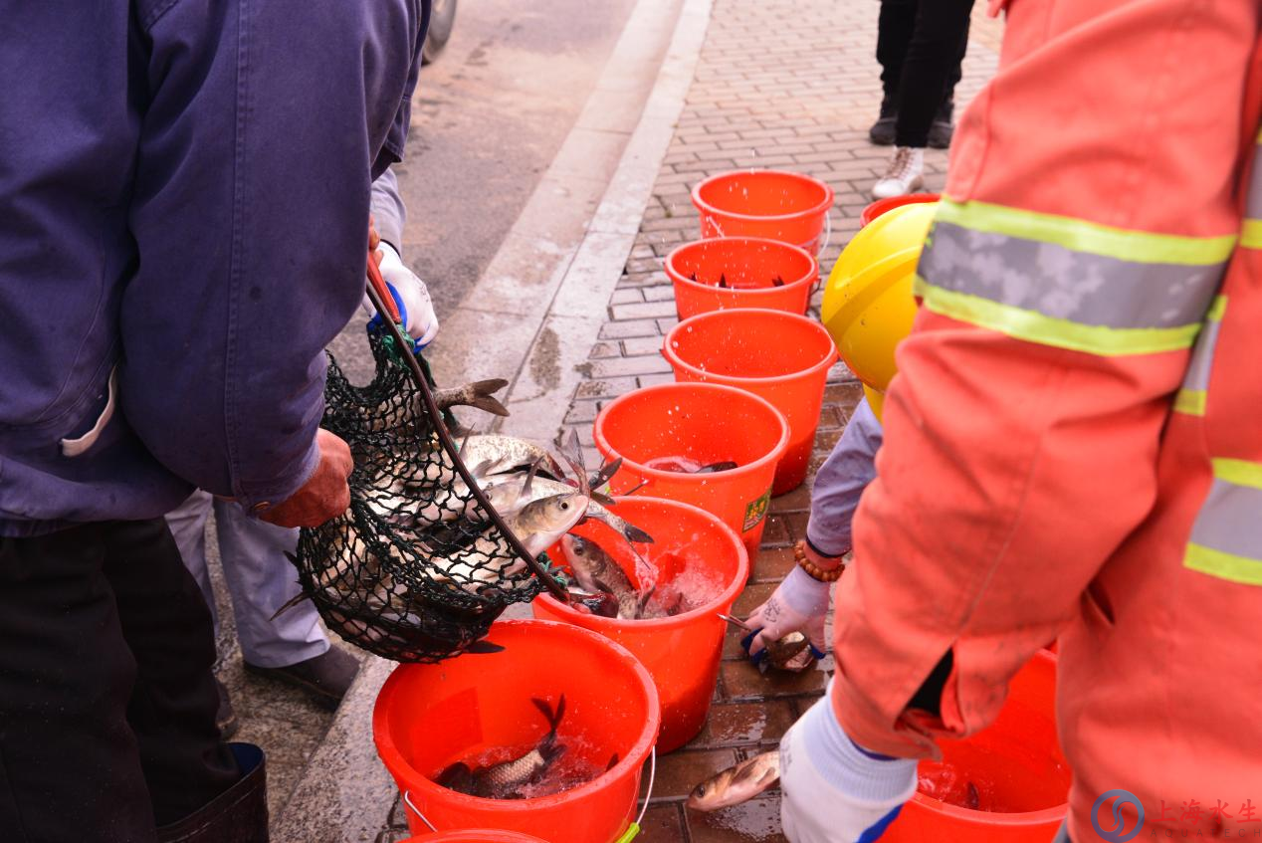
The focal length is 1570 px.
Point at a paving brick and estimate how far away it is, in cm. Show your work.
Location: (629, 366)
Edge pixels: (588, 368), (669, 363)
Size in the image = √((669 − 588)² + (368 − 363)²) = 81 px
True size ≈ 16.7 cm
Depth = focal length × true size / size in the image = 1570 × 16.7 / 81 = 323.7 cm
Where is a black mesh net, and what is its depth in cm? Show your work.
Location: (406, 528)
Edge pixels: (371, 334), (437, 660)
Size in the image = √((437 − 371)² + (660 − 334)²) = 333 px
True size ≈ 40.4 cm
Depth = focal length × true size / size in the image = 1570 × 40.4 / 333 = 190.5 cm
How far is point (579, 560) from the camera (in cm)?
231.3
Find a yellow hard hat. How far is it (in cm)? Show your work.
Location: (876, 293)
Edge pixels: (874, 411), (896, 207)
Size in the image = √((896 − 874)² + (411 − 207)²) = 205 px
True size ≈ 28.0 cm
Depth = focal length × true size / size in the image = 1570 × 28.0 / 205 = 214.4 cm
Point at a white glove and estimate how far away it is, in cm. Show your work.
Location: (406, 298)
Edge pixels: (381, 241), (428, 343)
Size in the image = √((428 − 381)² + (343 − 241)²) = 112 px
True size ≈ 15.6 cm
Depth = focal length × true size / size in the image = 1570 × 15.6 / 112 = 218.7 cm
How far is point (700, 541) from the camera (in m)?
2.346
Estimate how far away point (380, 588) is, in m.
1.892
